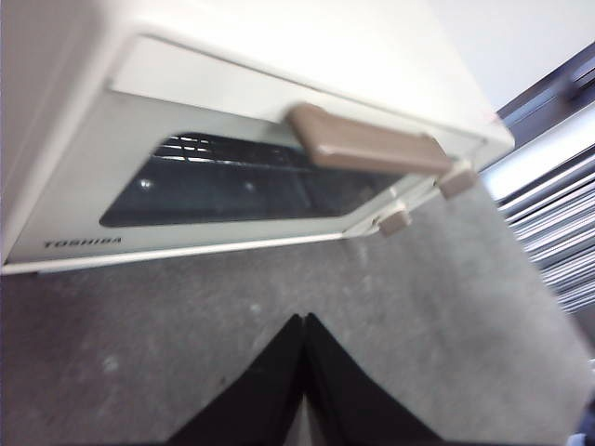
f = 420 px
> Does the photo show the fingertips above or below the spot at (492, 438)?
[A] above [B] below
[A]
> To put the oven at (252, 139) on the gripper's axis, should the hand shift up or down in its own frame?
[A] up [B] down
[A]
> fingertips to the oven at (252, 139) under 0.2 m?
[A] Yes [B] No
[A]
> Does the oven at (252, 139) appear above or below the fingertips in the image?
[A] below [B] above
[B]
